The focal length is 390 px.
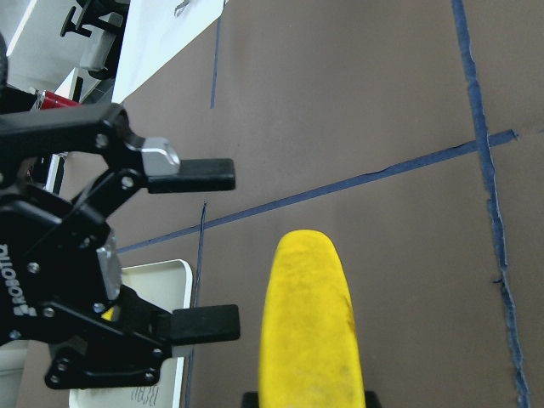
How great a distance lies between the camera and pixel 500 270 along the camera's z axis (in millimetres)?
291

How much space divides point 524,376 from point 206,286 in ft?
1.279

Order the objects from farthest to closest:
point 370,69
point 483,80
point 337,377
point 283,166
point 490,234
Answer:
point 283,166 → point 370,69 → point 483,80 → point 490,234 → point 337,377

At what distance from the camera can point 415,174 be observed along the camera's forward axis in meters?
0.360

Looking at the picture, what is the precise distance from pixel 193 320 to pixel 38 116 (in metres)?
0.141

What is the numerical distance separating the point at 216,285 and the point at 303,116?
25.2cm

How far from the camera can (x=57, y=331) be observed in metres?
0.209

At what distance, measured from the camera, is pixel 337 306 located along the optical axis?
13.3 centimetres

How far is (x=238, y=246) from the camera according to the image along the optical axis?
1.709 ft

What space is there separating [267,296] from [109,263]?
10.5 cm

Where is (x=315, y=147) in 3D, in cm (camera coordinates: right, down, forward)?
(5.0, -6.5, 46.2)

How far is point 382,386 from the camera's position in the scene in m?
0.334

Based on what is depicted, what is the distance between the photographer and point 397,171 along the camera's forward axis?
0.374m

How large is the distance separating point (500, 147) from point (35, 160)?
0.321 meters

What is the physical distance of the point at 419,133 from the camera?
368mm

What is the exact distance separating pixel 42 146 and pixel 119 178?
1.41 inches

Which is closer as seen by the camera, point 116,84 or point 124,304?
point 124,304

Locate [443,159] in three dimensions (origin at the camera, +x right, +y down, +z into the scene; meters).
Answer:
(0.149, -0.038, 0.344)

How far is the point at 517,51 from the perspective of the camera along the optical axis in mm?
320

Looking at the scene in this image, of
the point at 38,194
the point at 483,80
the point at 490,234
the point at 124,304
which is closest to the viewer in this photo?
the point at 38,194

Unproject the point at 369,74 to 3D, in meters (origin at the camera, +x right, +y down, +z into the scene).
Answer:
(0.105, -0.140, 0.429)

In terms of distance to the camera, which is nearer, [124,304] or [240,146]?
[124,304]

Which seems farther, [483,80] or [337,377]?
[483,80]
